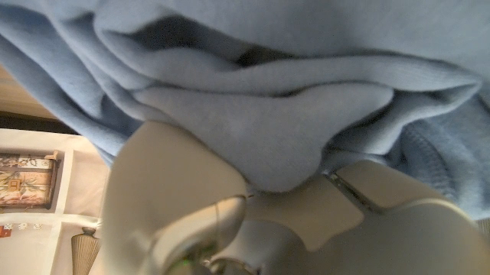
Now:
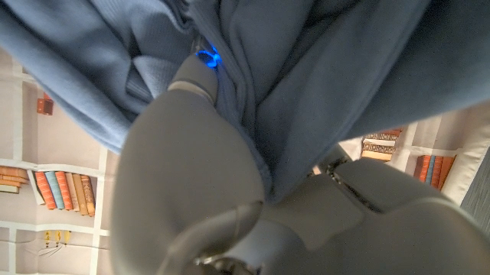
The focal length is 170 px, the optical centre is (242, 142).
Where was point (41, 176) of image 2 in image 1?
out of view
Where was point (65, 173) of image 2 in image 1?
out of view
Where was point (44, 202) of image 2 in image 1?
out of view
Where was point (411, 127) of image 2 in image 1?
hidden
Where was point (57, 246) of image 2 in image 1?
out of view
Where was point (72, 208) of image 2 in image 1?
out of view
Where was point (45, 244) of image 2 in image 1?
out of view
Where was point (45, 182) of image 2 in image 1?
out of view
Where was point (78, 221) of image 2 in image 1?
out of view
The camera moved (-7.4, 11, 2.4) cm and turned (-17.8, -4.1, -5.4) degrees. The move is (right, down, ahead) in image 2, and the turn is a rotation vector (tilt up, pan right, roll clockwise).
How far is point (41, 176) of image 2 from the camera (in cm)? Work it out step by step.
In image 1: out of view, so can't triangulate
Depth ≈ 44.6 cm
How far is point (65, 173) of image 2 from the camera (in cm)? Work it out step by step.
In image 1: out of view, so can't triangulate
Depth ≈ 46.4 cm
